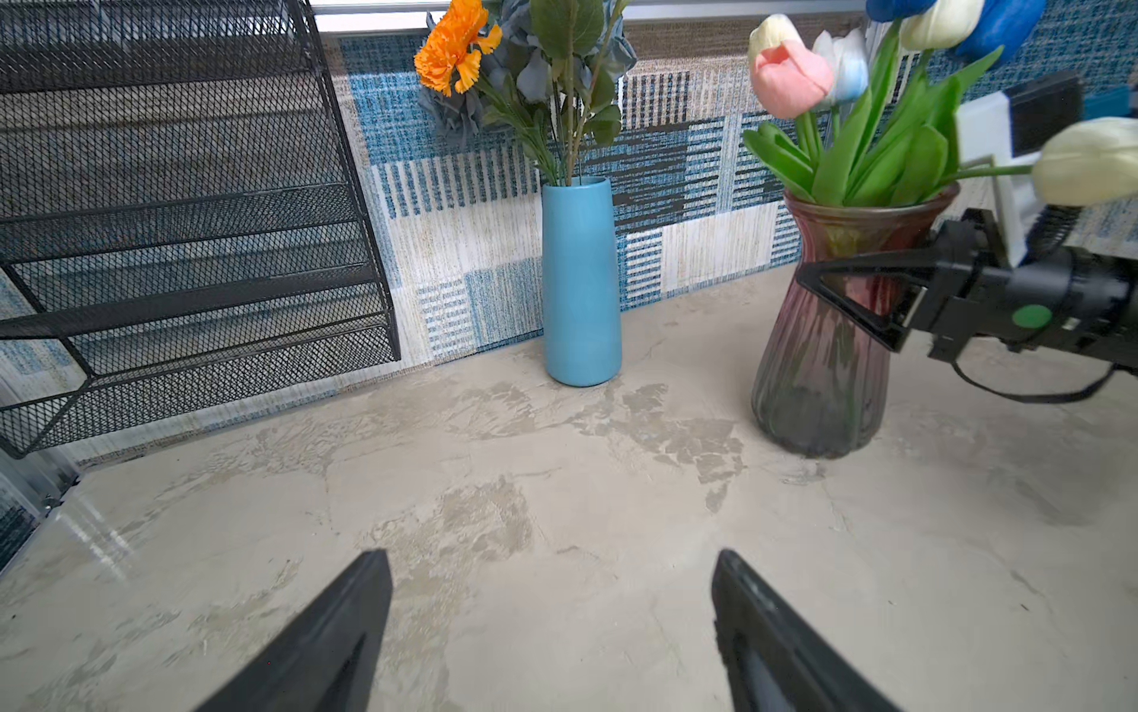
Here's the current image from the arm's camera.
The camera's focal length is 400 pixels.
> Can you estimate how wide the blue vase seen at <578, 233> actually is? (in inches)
Around 3.3 inches, I'd say.
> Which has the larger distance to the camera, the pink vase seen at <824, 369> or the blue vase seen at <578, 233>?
The blue vase.
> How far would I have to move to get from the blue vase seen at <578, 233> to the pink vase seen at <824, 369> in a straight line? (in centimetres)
Around 24.6 centimetres.
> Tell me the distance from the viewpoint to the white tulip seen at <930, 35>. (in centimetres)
It's 25.0 centimetres away.
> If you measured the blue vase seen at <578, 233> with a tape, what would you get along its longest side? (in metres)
It's 0.217 metres long.
